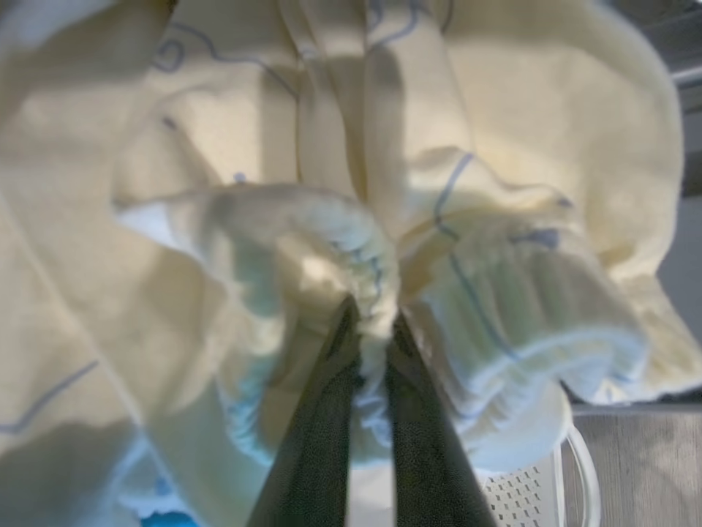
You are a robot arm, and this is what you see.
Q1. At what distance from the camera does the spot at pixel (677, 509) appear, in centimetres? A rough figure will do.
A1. 46 cm

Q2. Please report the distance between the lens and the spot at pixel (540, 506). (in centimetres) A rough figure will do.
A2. 28 cm

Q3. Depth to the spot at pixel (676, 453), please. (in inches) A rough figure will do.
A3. 18 in

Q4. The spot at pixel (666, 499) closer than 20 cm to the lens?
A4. no

